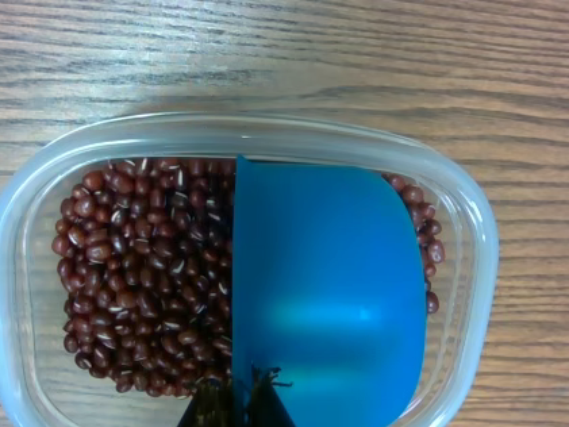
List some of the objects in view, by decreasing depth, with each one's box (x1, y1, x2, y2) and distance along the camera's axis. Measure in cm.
- red bean: [132, 370, 149, 392], 16.7 cm
- red bean: [161, 334, 181, 355], 15.6 cm
- red bean: [116, 291, 137, 309], 15.0 cm
- red bean: [51, 235, 73, 257], 15.0 cm
- red bean: [85, 243, 111, 262], 14.4 cm
- red bean: [74, 193, 96, 218], 14.1 cm
- red bean: [82, 170, 104, 192], 13.7 cm
- red bean: [112, 173, 135, 195], 13.6 cm

